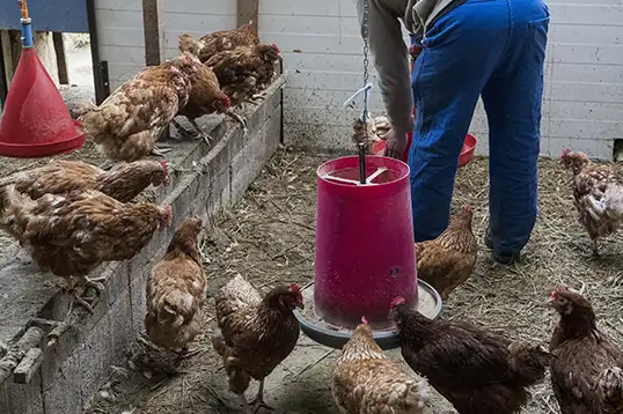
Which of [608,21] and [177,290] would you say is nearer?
[177,290]

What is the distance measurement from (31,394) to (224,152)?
2990 millimetres

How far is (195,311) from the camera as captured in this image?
4.13 meters

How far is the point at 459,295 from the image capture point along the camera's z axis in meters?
5.10

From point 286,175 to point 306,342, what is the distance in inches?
110

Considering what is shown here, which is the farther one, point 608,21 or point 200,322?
point 608,21

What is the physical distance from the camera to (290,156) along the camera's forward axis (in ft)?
25.4

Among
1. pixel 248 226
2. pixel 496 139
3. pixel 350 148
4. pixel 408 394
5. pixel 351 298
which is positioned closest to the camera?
pixel 408 394

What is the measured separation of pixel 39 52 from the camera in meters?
8.66

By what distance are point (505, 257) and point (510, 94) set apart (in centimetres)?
116

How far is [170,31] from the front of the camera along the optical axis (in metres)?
7.84

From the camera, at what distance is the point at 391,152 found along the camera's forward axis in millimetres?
4859

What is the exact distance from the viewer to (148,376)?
168 inches

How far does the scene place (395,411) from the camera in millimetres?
3176

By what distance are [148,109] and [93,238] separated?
1687 mm

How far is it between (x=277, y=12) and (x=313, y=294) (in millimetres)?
4126

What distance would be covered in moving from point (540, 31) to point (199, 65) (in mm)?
2426

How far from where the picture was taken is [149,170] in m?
4.50

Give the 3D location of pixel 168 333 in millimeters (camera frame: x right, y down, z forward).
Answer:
(-687, 610, 4053)

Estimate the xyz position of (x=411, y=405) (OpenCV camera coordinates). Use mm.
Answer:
(377, 745, 3146)

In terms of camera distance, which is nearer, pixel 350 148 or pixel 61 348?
pixel 61 348

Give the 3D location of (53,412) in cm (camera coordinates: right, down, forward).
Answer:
(-111, 89, 366)

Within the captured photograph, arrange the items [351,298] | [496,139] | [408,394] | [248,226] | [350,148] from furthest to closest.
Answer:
[350,148], [248,226], [496,139], [351,298], [408,394]
